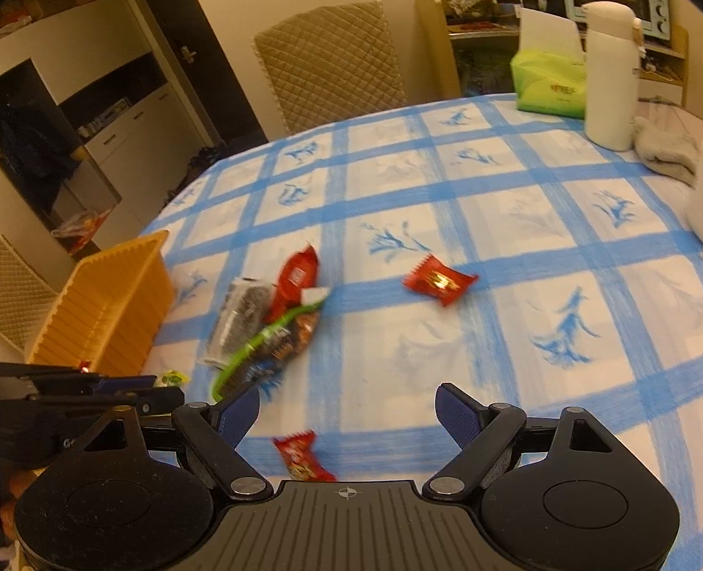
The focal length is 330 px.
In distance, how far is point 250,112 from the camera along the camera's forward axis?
2.740m

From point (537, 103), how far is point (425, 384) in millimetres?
420

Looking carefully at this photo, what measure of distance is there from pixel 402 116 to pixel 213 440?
0.510 meters

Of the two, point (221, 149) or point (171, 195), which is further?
point (221, 149)

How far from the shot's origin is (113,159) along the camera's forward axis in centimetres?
176.2

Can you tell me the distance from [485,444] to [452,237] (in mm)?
229

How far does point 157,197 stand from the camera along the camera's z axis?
220.4cm

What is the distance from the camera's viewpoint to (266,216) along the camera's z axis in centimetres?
38.6

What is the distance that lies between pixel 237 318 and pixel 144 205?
2.373 metres

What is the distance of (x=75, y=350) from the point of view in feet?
1.099

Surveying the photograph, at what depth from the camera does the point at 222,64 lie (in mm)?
2366

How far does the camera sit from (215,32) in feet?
3.171

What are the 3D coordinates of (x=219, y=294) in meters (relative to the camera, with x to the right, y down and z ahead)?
(-0.131, 0.008, 0.320)

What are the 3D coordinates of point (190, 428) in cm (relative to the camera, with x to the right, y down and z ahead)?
(-4.1, 3.6, 7.4)

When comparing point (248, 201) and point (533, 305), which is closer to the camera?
point (533, 305)

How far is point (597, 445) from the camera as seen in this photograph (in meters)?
0.062

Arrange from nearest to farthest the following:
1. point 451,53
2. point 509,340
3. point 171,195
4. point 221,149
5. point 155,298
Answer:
point 509,340, point 155,298, point 451,53, point 171,195, point 221,149

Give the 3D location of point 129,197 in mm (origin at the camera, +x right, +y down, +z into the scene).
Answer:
(-1523, -637, 1929)

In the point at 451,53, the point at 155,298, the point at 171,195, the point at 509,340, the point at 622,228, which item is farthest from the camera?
the point at 171,195

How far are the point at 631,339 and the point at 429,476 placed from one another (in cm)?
16.4

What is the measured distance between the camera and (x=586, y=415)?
74mm

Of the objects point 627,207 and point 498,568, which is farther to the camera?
point 627,207

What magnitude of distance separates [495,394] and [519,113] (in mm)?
408
